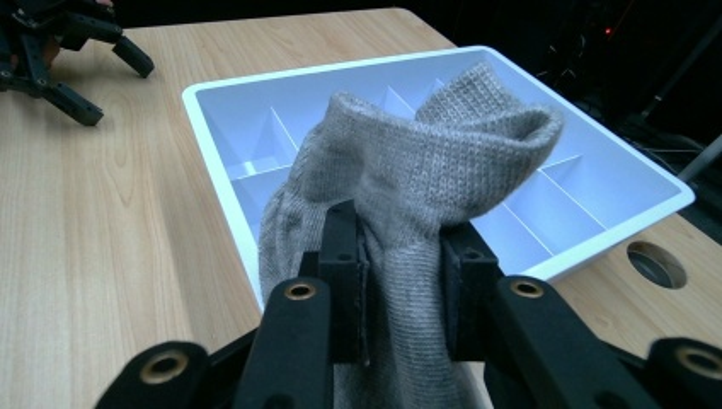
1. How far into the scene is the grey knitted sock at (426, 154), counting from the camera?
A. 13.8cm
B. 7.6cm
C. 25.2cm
B.
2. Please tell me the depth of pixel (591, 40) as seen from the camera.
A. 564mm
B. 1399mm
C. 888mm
B.
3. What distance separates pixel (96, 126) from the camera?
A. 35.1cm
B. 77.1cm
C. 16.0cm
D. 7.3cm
A.
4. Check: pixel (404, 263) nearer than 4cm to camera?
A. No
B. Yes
A.
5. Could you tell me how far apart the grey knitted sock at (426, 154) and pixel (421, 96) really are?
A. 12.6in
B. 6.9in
A.
